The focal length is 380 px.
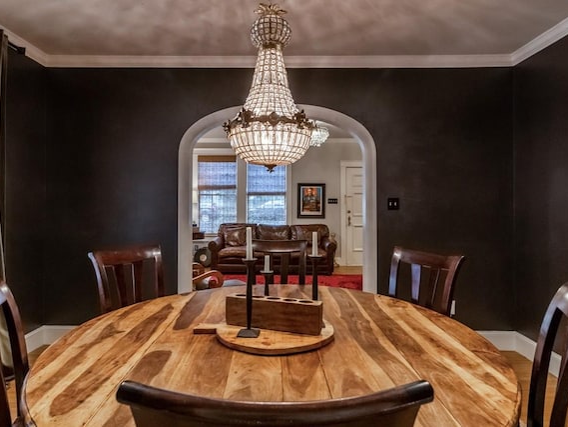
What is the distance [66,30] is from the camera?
2826 mm

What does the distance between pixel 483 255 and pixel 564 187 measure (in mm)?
847

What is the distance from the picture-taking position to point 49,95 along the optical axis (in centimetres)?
336

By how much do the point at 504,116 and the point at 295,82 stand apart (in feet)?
6.06

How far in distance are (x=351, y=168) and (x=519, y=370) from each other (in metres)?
5.41

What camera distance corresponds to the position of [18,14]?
259 centimetres

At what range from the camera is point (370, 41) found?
9.93 feet

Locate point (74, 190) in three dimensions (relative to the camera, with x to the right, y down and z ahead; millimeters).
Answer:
(-1853, -203, 3363)

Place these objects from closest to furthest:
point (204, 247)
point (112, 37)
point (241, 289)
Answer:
point (241, 289) < point (112, 37) < point (204, 247)

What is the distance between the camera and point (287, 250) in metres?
2.32

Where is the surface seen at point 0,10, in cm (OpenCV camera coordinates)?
(-189, -135, 252)

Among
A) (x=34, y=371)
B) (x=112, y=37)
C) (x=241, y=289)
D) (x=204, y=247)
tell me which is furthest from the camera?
(x=204, y=247)

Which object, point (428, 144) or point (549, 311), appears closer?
point (549, 311)

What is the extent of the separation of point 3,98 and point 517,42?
389 cm

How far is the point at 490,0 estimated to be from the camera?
95.4 inches

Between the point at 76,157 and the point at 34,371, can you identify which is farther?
the point at 76,157

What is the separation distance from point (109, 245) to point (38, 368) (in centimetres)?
247

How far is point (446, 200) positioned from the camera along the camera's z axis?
3.39 m

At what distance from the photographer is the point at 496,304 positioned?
134 inches

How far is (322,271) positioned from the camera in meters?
6.77

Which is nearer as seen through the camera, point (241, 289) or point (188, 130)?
point (241, 289)

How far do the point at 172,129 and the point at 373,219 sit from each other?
1950 millimetres

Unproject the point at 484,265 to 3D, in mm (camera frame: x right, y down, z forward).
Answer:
(1751, 453, 3384)
